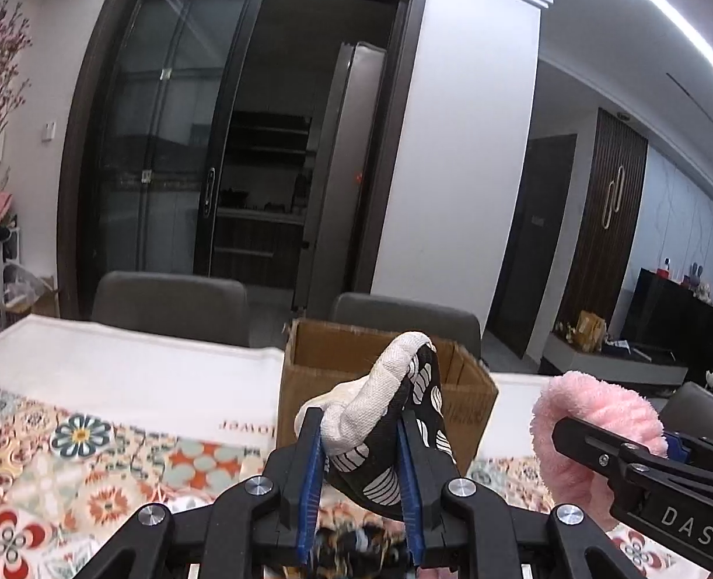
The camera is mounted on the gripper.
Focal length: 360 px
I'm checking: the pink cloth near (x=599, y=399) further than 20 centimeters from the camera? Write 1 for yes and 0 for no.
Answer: 0
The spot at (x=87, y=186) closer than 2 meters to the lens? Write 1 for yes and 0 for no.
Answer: 1
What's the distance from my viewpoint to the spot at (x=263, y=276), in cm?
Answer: 344.0
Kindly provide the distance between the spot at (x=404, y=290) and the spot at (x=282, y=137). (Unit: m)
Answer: 2.483
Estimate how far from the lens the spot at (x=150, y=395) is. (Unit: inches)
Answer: 18.5
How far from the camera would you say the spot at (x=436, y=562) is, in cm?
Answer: 5.8
